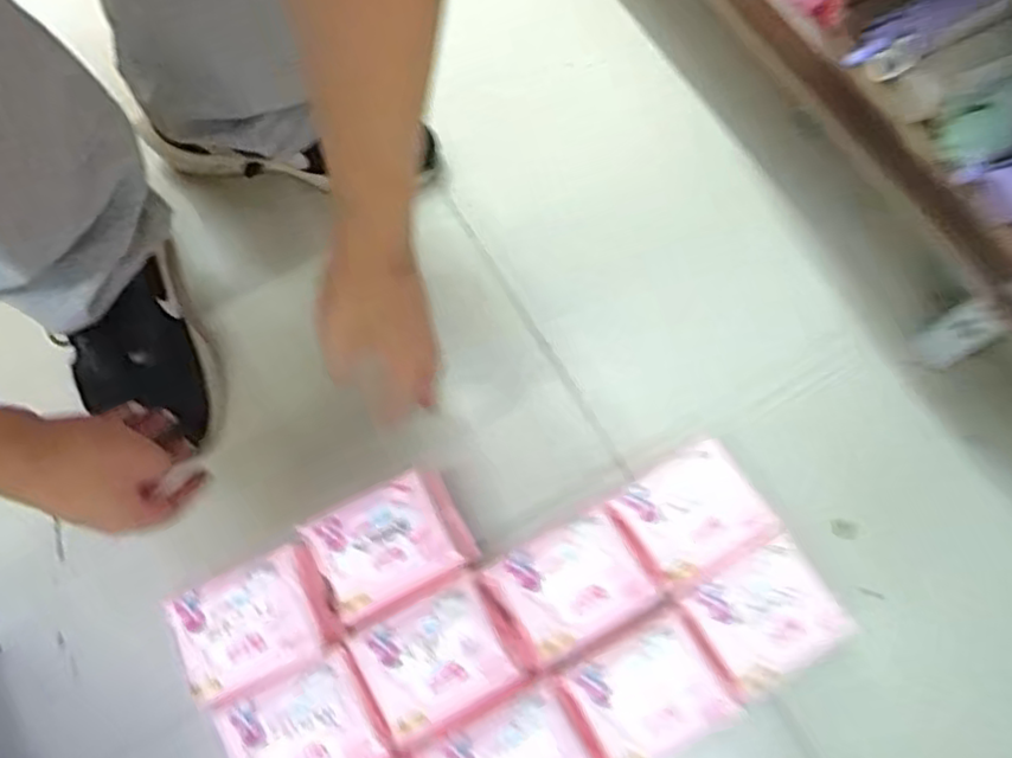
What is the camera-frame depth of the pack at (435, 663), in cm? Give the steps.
Edge pixels: (373, 697), (505, 626)
True span across the view ~ 10.9 cm
Span in the image = sqrt((505 - 373)**2 + (697 - 626)**2) = 150 px
Focal length ~ 760 px
Distance from the camera = focal length * true span / span in the image = 760 * 10.9 / 150 = 55.2 cm
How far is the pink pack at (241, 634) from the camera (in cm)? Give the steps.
Edge pixels: (180, 656), (324, 589)
True span across the view ~ 11.9 cm
Span in the image = sqrt((324 - 180)**2 + (656 - 589)**2) = 159 px
Distance from the camera = focal length * true span / span in the image = 760 * 11.9 / 159 = 56.9 cm
